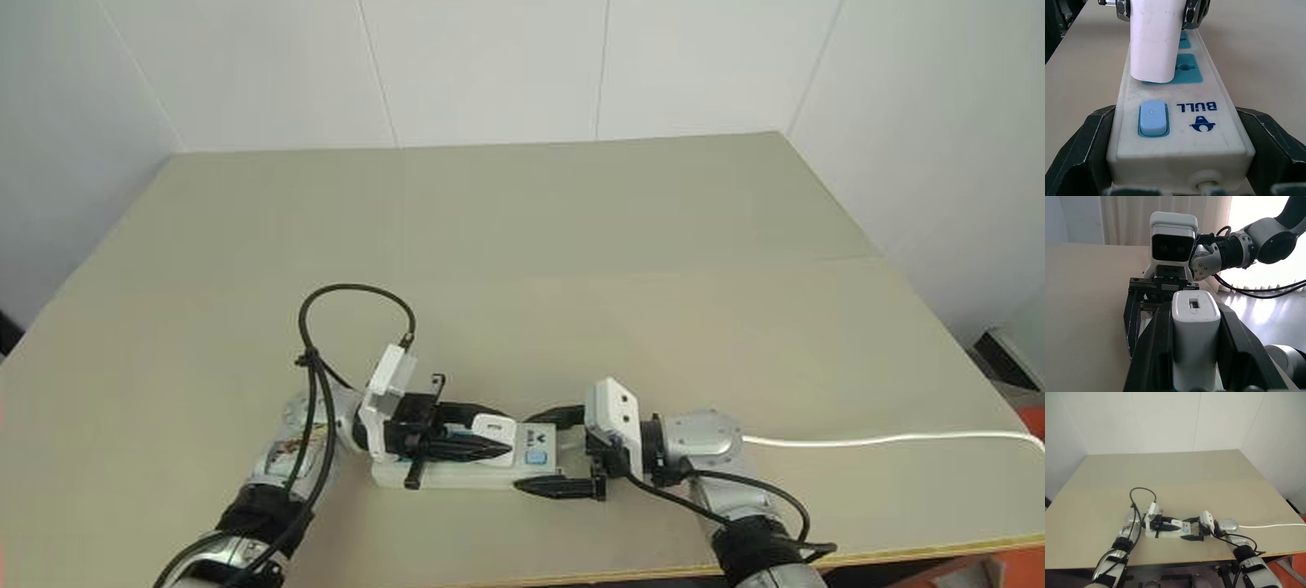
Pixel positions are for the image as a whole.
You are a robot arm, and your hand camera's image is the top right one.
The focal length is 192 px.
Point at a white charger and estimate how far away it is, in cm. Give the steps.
Position in the image: (1153, 31)
Edges: (1130, 30), (1181, 30)
Size in pixels = 1181 − 1130 = 51 px
True size ≈ 2.2 cm
Distance from the camera = focal length × true size ÷ size in pixels = 192 × 2.2 ÷ 51 = 8.3 cm
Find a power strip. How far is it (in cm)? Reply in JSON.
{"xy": [1199, 123], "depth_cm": 7.7}
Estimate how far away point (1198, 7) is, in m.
0.08
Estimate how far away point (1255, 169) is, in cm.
7.0
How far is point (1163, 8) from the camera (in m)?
0.07
